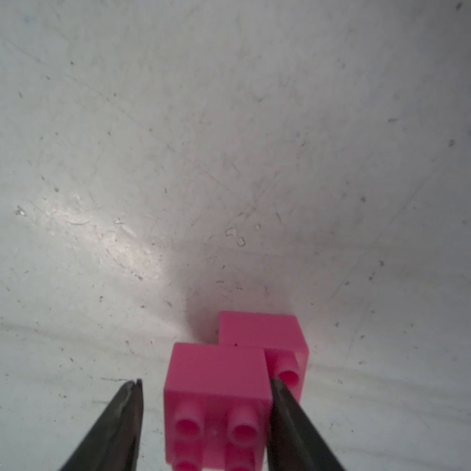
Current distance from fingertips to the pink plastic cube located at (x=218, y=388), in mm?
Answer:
18
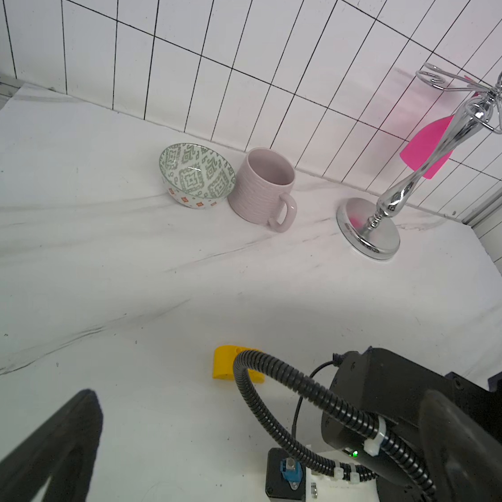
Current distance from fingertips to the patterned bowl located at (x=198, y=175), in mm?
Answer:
431
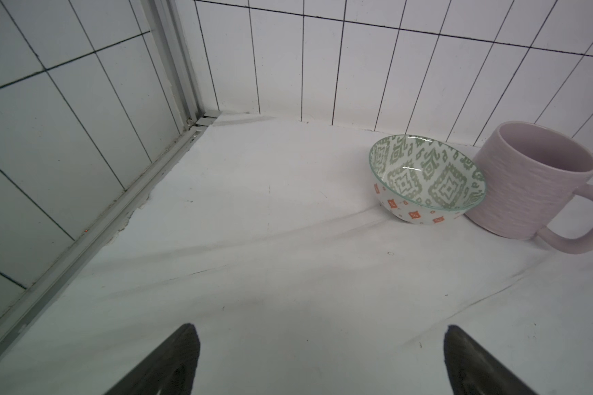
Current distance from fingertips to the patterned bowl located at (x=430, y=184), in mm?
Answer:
219
